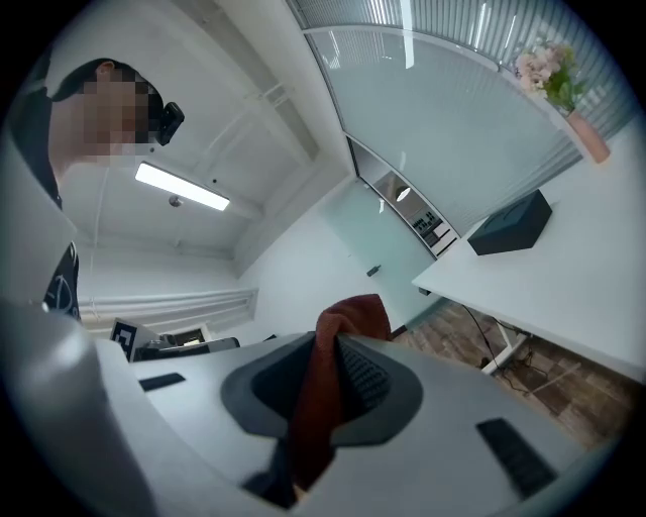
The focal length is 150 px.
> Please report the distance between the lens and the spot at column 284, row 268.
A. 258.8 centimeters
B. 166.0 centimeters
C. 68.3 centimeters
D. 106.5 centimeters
A. 258.8 centimeters
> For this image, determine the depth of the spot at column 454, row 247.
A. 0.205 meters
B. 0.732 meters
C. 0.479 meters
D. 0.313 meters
B. 0.732 meters
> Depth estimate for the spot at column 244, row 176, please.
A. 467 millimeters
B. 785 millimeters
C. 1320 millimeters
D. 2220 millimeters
D. 2220 millimeters
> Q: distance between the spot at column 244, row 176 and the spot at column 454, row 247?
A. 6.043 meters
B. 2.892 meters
B. 2.892 meters
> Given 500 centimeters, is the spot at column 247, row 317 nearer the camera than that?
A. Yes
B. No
A. Yes
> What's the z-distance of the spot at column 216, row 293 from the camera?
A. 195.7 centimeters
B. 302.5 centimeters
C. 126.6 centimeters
A. 195.7 centimeters
